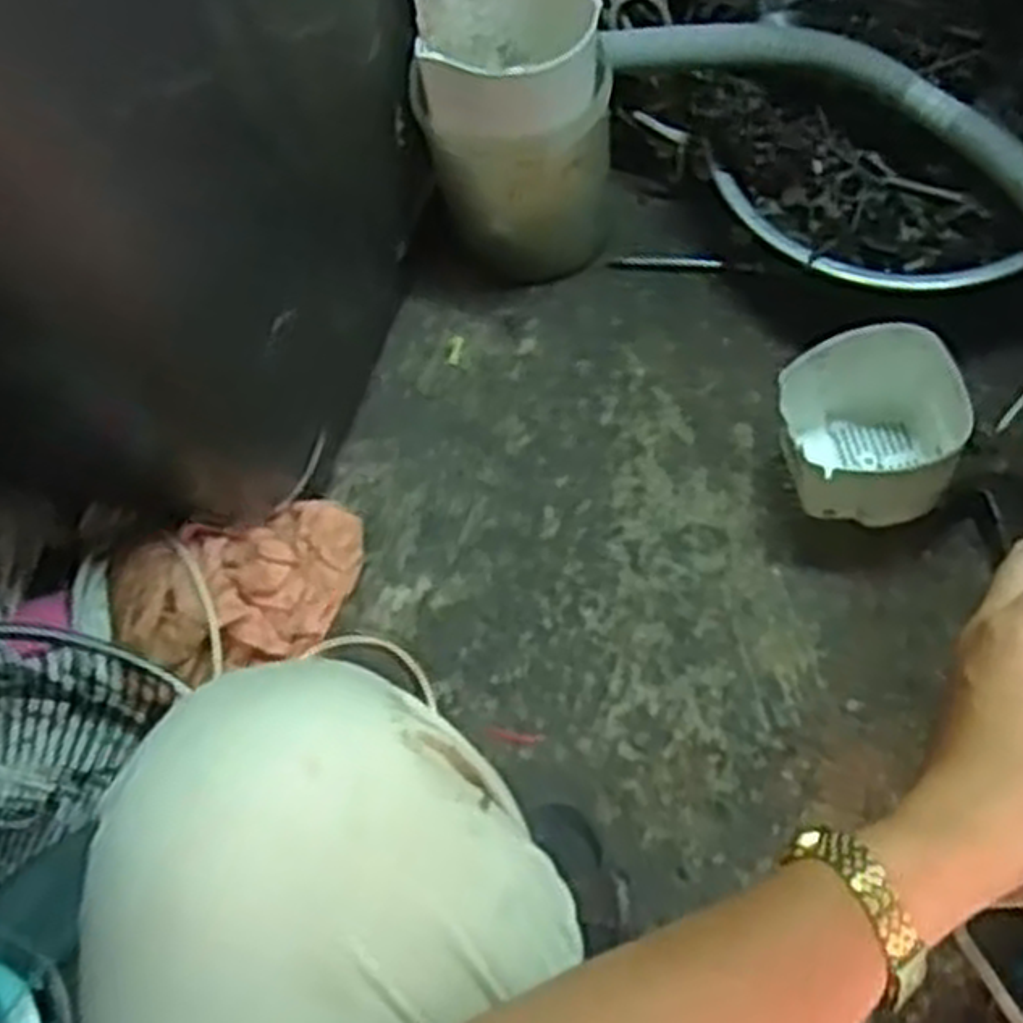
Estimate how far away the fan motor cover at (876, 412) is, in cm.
84.6
